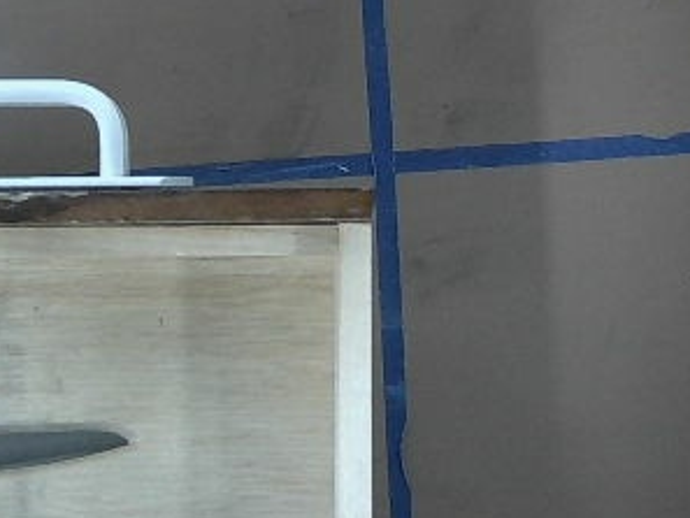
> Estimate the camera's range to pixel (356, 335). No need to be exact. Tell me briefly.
Pixel (356, 335) sits about 333 millimetres away.
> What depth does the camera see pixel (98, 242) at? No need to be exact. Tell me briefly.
Roughly 317 millimetres from the viewpoint.
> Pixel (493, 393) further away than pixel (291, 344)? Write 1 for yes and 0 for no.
1
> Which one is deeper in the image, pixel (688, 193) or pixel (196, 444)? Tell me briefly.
Farther: pixel (688, 193)
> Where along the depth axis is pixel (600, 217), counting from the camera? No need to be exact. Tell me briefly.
I'd estimate 488 millimetres.
